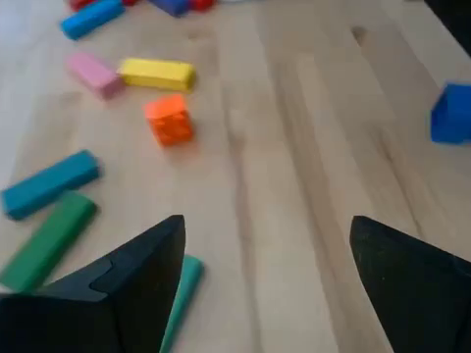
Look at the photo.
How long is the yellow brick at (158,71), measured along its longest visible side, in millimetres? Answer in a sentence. In real life, the yellow brick at (158,71) is about 73 mm long.
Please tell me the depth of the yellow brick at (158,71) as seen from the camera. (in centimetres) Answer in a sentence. The z-distance from the camera to the yellow brick at (158,71) is 30.2 cm.
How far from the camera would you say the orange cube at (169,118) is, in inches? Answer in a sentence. Along the camera's viewing axis, the orange cube at (169,118) is 9.7 in out.
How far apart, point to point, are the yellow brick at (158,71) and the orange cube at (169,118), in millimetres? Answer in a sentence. Going straight from the yellow brick at (158,71) to the orange cube at (169,118) covers 81 mm.
